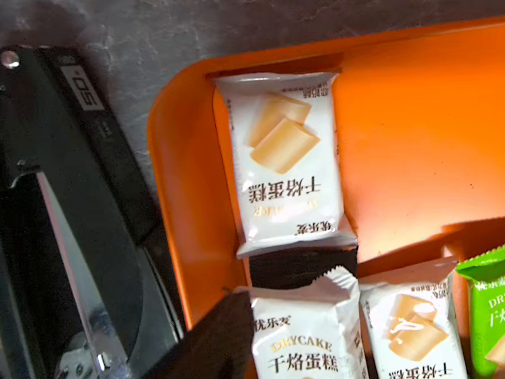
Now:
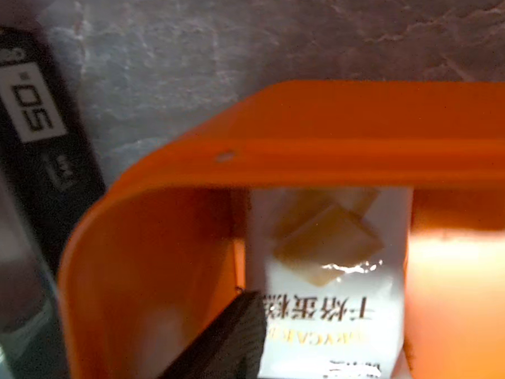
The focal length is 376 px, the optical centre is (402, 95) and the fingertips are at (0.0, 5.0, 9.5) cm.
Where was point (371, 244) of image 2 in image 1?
[311, 140]
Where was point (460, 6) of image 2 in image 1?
out of view
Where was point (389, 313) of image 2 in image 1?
[330, 185]
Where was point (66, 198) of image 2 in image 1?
[112, 146]
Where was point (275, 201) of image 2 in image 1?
[248, 122]
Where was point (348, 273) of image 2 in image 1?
[300, 162]
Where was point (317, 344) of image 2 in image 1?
[287, 214]
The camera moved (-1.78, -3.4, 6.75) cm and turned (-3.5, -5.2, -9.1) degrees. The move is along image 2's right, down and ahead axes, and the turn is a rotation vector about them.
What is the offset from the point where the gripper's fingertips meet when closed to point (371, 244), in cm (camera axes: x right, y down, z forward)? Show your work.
In image 1: (311, 140)
Lens distortion: small
With the camera's turn undone = (311, 140) rotated by (3.5, 5.2, 9.1) degrees = (343, 104)
Parallax in y = 104 − 244 = -140 px
Pixels from centre = 104 − 95 = 9 px
Depth = (focal length × move down − pixels from centre × move ahead) / parallax = (376 × (-3.4) − 9 × 6.75) / (-140) = (-1278.4 − 60.75) / (-140) = -1339.15 / (-140) = 9.6 cm
Right of the camera ≈ -0.8 cm
Down from the camera ≈ 3.6 cm
Offset = (right, down, depth) − fingertips = (-0.8, 3.6, 9.6) − (0.0, 5.0, 9.5) = (-0.8, -1.4, 0.1) cm
Between the fingers? maybe
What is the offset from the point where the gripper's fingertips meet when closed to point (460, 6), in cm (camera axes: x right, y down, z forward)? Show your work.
In image 1: out of view, so can't triangulate
Estimated depth ≈ 10.5 cm
Right of the camera ≈ 1.6 cm
Down from the camera ≈ -2.3 cm
Offset = (right, down, depth) − fingertips = (1.6, -2.3, 10.5) − (0.0, 5.0, 9.5) = (1.6, -7.3, 1.0) cm
Between the fingers? no
